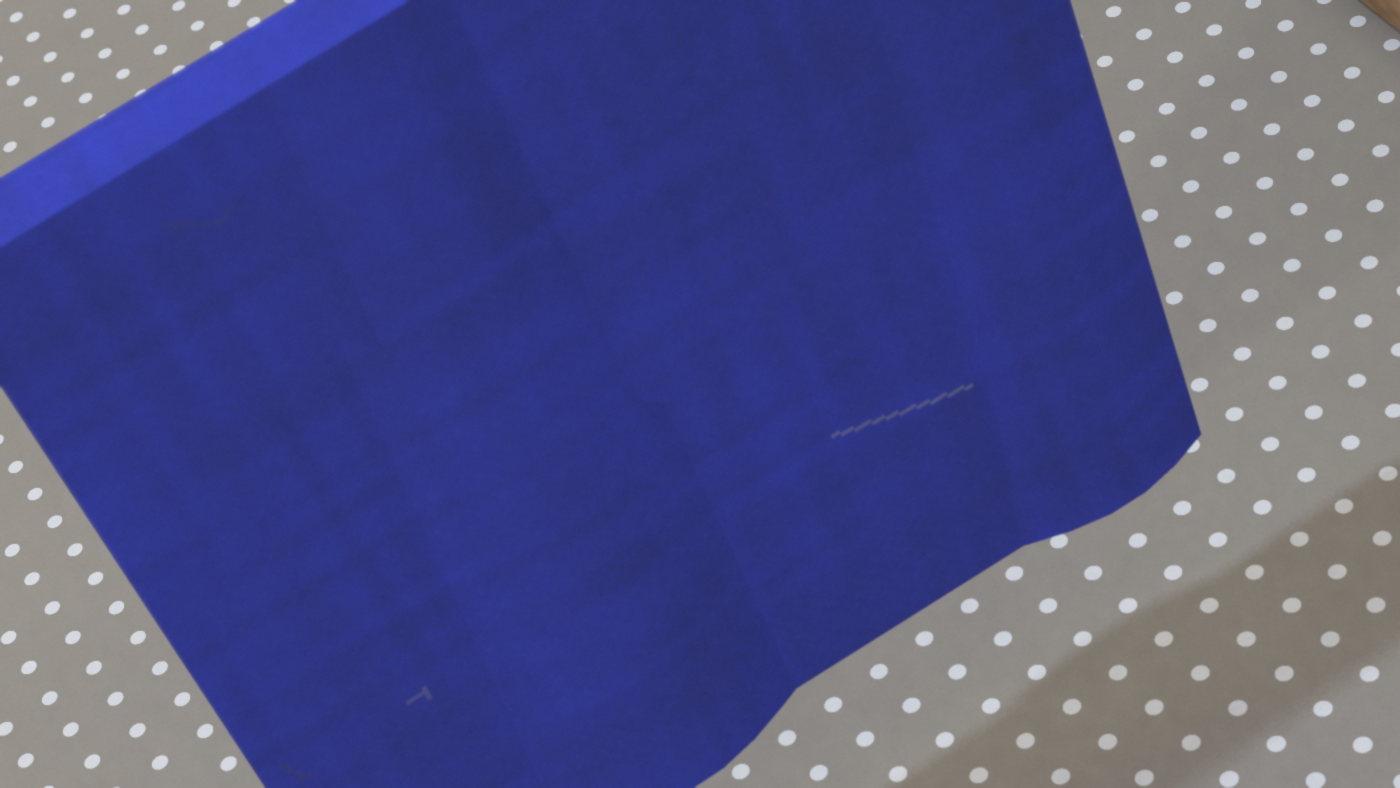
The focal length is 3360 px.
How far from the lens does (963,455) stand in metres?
0.454

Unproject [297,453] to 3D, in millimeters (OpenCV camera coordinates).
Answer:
(-48, 7, 400)

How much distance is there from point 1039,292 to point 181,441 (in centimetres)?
11.8

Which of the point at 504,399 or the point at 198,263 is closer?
the point at 198,263

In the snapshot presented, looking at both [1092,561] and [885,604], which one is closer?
[885,604]

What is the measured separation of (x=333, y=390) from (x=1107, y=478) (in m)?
0.122

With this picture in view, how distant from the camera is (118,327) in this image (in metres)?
0.378

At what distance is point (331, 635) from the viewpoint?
1.376 ft

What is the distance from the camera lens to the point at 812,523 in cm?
44.8

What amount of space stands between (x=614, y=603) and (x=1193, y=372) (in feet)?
0.430

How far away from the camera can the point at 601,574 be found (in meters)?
0.431

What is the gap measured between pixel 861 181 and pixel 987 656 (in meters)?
0.108

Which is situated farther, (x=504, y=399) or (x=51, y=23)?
(x=51, y=23)

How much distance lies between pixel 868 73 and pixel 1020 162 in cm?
2.9

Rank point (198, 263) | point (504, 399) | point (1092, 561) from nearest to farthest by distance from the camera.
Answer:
point (198, 263) → point (504, 399) → point (1092, 561)

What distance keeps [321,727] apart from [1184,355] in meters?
0.168

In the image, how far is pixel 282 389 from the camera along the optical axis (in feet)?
1.292

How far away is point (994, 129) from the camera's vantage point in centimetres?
42.3

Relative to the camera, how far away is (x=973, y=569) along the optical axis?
46.8cm

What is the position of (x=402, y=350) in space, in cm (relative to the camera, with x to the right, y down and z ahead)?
(-3.5, -0.5, 39.8)

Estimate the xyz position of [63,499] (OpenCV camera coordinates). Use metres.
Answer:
(-0.110, 0.018, 0.578)

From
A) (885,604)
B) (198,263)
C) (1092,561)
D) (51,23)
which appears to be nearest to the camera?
(198,263)

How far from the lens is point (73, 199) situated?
1.203 ft
